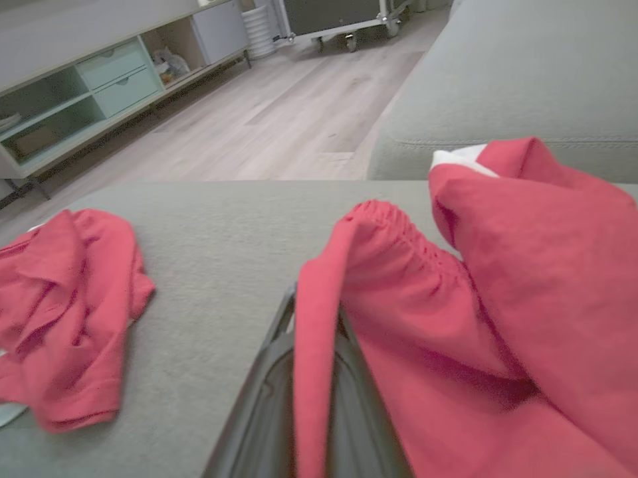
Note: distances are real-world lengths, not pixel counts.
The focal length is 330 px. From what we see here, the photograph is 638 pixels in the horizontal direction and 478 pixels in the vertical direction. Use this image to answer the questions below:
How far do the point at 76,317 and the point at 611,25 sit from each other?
2.476 feet

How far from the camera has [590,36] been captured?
0.482m

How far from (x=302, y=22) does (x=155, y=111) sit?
1183 mm

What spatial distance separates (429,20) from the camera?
2494mm

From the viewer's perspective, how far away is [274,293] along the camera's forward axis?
207 millimetres

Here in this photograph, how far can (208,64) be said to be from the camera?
2.329 metres

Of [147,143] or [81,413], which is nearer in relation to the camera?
[81,413]

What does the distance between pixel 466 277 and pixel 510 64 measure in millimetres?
467

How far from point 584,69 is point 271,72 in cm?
235.9

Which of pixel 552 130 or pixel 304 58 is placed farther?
pixel 304 58

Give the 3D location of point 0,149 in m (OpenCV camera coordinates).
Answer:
(-1.386, -0.397, 1.373)

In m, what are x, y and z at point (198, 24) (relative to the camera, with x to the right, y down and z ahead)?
(-0.791, -1.400, 2.210)

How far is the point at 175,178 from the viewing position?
139.4 centimetres

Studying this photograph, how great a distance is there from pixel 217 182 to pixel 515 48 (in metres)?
0.485

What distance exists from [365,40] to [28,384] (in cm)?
278.3

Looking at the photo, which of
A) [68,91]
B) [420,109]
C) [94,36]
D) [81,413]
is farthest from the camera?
[94,36]

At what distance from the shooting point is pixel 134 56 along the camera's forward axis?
188.4cm

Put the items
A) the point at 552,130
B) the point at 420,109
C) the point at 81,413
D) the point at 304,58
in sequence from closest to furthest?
the point at 81,413 < the point at 552,130 < the point at 420,109 < the point at 304,58

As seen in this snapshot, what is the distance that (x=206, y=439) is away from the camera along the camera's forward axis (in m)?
0.143

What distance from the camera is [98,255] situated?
0.250m

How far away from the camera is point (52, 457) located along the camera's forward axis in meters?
0.153

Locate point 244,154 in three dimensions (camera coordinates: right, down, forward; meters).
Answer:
(-0.313, -0.354, 1.405)
